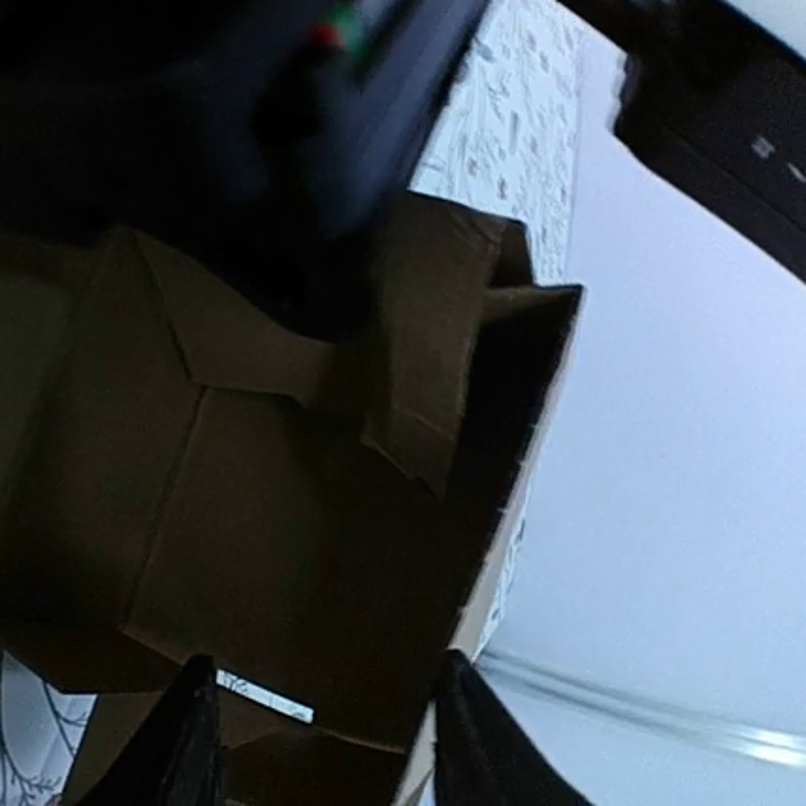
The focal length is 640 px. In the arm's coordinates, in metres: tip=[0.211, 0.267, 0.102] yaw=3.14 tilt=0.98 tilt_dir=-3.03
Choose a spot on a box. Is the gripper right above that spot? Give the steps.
Box: pixel (249, 494)
Going straight down, the gripper lands at: (9, 502)
Gap right in the picture ≈ 0.055 m
Gap up in the picture ≈ -0.014 m
Picture right, in the arm's axes = (cos(yaw), sin(yaw)) = (cos(3.14), sin(3.14)) = (-1.000, 0.002)
Picture up, in the arm's axes = (-sin(yaw), cos(yaw)) = (-0.002, -1.000)
Move = gap right · picture right + gap up · picture up = 0.055 · (-1.000, 0.002) + (-0.014) · (-0.002, -1.000) = (-0.055, 0.014) m
New position = tip + move = (0.211, 0.267) + (-0.055, 0.014) = (0.156, 0.281) m
Distance to move = √((-0.055)² + 0.014²) = 0.057 m
Lined up (within 0.02 m)? 0.057 ≥ 0.02, so no
